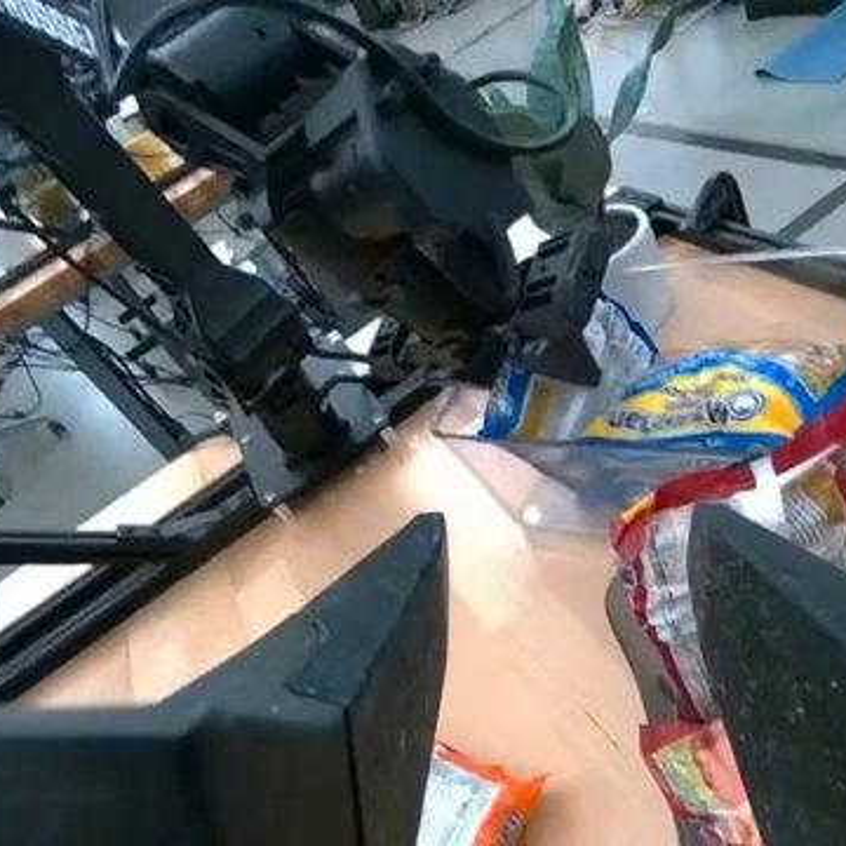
- To point directly at the packet at <482, 800>, which way does the arm need to shift in the wrist camera view, upward or downward? Reply in plain English.
- Move down in the image.
- How far ahead, along the approach direction, is the packet at <482, 800> from the gripper fingers? Reply in plain English.
- Around 170 millimeters to go.
- is the packet at <482, 800> left of the jaws
Answer yes or no.
- yes
